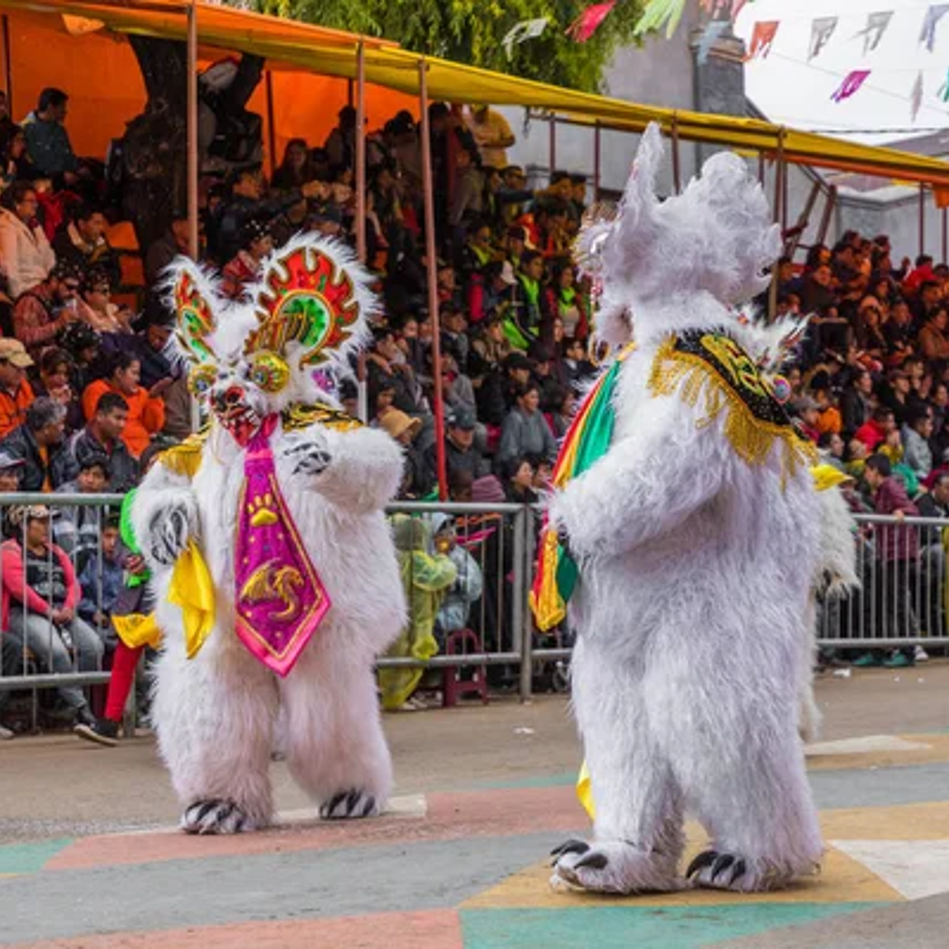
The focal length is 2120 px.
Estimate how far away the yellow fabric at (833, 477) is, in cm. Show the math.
Opposite edges: (812, 479), (850, 479)
Physical size: about 16.6 cm
Apparent size = 850 - 812 = 38 px
Distance from the camera = focal length * physical size / apparent size = 2120 * 16.6 / 38 = 926.1 cm
